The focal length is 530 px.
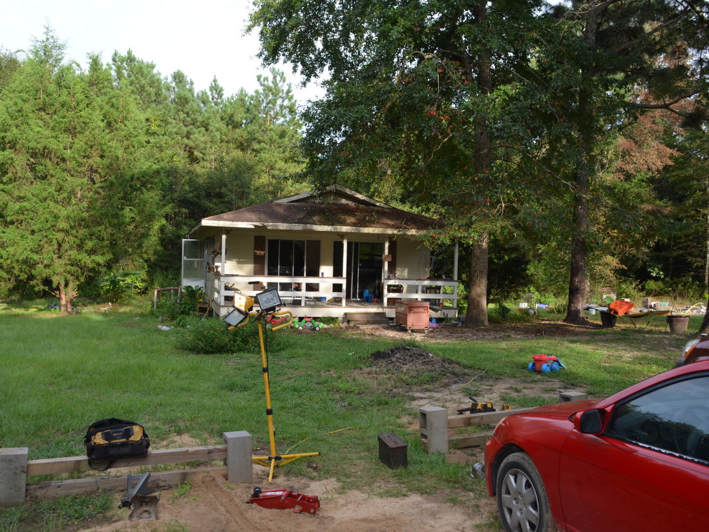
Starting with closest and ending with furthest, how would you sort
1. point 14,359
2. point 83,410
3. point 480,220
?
point 83,410, point 14,359, point 480,220

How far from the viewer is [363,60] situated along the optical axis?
17353 millimetres

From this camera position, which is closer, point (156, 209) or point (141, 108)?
point (156, 209)

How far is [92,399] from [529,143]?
463 inches

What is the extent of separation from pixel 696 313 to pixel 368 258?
13115mm

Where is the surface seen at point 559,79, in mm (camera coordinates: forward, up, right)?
(13941, 4890, 5378)

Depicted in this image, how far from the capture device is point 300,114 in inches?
603

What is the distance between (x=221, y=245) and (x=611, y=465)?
15374 mm

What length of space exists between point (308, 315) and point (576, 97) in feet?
32.4

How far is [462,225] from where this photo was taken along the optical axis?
1371 cm

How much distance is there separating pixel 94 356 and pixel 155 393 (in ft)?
9.91

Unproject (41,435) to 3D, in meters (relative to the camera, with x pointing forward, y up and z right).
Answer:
(5.29, -1.72, -3.19)

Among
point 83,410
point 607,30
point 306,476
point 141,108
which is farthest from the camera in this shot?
point 141,108

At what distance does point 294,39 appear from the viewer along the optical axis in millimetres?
17806

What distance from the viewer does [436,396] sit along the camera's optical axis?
7298 mm

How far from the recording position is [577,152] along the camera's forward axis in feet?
47.7

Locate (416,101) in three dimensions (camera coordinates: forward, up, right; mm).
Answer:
(13582, 4242, 1594)

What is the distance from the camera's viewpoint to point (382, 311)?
16013 mm

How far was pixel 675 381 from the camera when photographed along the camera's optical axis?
106 inches

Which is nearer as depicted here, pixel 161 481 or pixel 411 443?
pixel 161 481

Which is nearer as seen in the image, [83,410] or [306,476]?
[306,476]

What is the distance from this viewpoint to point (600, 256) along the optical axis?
21.7 metres

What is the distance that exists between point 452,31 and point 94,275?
14.9 m
